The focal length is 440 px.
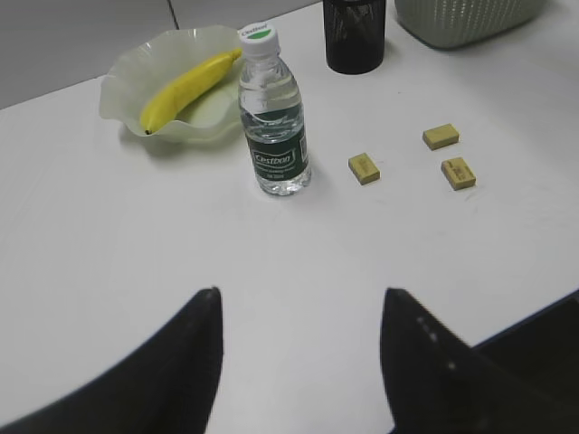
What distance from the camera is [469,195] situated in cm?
43.7

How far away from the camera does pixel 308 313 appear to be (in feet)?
1.233

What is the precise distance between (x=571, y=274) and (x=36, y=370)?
0.450 m

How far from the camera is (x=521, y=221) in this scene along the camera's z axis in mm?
410

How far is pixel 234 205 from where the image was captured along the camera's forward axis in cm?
46.4

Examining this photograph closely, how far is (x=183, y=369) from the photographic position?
3.35 inches

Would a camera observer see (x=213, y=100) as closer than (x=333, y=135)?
No

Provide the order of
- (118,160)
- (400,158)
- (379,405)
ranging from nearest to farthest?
(379,405)
(400,158)
(118,160)

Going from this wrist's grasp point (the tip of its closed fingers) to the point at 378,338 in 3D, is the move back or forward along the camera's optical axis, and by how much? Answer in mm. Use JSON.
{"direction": "forward", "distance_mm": 235}

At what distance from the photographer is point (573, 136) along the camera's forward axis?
471 millimetres

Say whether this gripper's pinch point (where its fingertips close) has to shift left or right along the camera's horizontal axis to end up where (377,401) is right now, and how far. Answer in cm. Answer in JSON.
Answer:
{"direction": "right", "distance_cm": 6.1}

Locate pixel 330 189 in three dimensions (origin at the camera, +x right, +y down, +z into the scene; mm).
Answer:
(43, -12, 463)

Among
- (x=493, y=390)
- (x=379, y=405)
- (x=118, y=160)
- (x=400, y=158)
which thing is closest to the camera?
(x=493, y=390)

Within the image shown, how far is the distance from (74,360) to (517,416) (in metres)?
0.389

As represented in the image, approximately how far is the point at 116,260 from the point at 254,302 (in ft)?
0.490

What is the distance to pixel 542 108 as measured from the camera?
50.4 centimetres

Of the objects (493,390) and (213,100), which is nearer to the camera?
(493,390)

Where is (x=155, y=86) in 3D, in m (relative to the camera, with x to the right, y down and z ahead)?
(-0.181, -0.154, 0.600)

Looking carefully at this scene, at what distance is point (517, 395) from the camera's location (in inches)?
2.80

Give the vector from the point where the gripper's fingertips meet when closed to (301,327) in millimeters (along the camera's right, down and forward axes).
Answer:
(7, 70, 248)

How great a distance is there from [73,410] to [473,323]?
0.345 meters

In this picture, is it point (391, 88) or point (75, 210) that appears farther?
point (391, 88)

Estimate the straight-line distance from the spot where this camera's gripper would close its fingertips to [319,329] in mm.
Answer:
256

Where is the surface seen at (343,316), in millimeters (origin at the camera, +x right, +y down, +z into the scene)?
(45, 96, 370)

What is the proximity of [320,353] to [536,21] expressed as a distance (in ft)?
1.799

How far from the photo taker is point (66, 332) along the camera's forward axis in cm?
39.2

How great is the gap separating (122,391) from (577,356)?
390 mm
